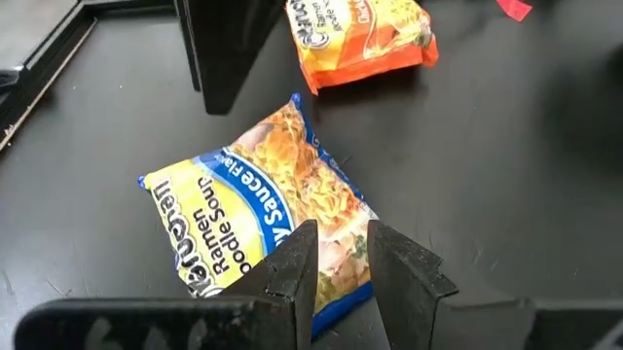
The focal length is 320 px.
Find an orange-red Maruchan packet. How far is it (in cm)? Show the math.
Position in the image: (362, 38)
Edge pixels: (297, 48), (428, 16)
Size in pixels = √((428 - 297)² + (48 - 16)²) = 135 px
Physical size ≈ 10.6 cm
Distance = focal length × physical size / size in pixels = 320 × 10.6 / 135 = 25.1 cm
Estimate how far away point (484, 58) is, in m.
0.254
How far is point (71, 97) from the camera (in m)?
0.297
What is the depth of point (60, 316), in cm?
3.5
